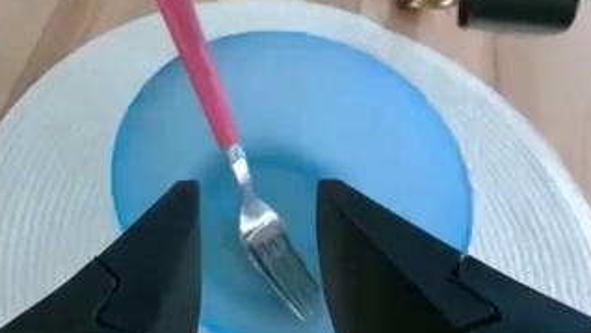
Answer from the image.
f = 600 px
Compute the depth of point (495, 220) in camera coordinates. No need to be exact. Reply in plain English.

It's roughly 0.38 metres from the lens.

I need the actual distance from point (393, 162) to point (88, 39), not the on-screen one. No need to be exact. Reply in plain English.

Somewhere around 0.21 metres.

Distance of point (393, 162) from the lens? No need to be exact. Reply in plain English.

0.34 metres.

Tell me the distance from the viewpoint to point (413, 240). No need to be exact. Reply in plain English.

Point (413, 240) sits about 0.08 metres away.

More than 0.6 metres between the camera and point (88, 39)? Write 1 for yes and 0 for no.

0

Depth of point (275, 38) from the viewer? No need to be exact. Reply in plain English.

About 0.33 metres from the camera.

